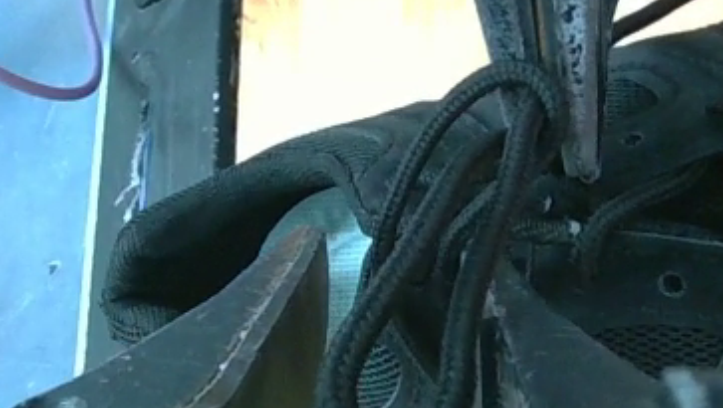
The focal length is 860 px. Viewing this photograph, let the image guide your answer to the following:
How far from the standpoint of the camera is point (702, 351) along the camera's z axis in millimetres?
138

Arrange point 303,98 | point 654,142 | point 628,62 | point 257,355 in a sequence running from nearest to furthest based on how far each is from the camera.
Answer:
1. point 257,355
2. point 654,142
3. point 628,62
4. point 303,98

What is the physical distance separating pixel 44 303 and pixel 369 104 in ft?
0.976

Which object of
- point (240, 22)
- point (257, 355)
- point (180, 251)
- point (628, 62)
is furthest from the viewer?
point (240, 22)

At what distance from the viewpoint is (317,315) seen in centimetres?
14.5

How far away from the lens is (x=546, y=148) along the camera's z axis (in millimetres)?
135

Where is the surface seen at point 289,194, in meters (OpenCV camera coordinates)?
(-0.018, -0.003, 0.220)

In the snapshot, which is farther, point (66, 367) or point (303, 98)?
point (66, 367)

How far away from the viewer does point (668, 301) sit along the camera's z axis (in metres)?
0.138

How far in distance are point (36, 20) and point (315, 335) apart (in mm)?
604

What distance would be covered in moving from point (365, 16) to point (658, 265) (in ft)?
0.797

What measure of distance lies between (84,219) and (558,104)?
0.442 meters

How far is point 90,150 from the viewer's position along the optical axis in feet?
1.773

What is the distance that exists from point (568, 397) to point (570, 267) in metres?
0.069

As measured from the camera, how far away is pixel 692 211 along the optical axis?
0.467 feet

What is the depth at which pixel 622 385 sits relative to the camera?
0.263 ft

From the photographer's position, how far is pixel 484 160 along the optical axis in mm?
142

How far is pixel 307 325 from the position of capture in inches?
5.28

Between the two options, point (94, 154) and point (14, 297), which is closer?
point (94, 154)

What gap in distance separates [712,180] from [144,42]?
1.388 ft

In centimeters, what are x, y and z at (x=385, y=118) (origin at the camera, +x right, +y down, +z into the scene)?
(0.6, -2.0, 19.7)

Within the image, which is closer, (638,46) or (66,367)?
(638,46)

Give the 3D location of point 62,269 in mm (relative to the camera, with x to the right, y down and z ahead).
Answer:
(-179, 39, 534)
